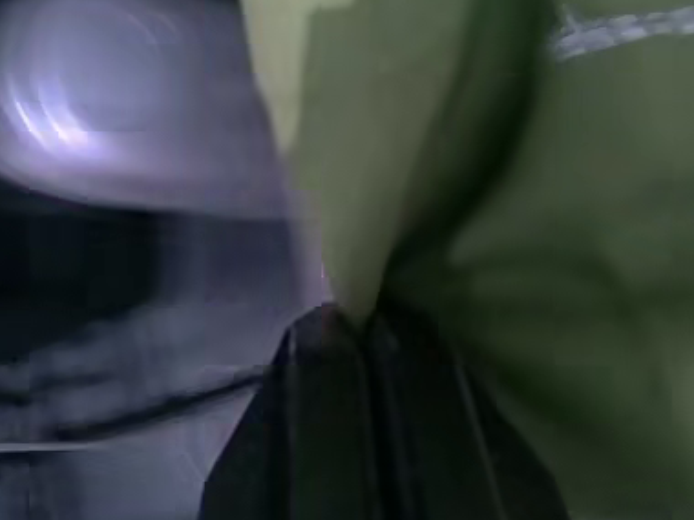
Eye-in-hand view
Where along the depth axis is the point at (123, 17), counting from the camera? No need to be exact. ~10 in
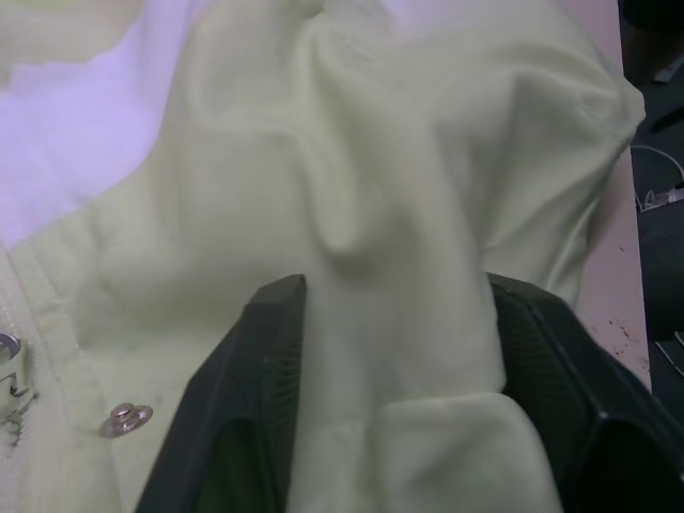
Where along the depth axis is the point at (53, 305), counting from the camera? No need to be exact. ~4 in
